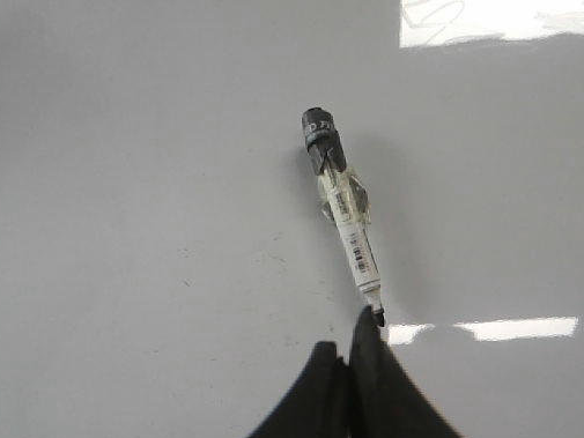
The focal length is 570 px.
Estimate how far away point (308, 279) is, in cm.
35.0
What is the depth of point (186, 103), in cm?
37.2
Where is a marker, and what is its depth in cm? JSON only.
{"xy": [344, 195], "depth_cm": 33.2}
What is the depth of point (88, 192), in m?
0.359
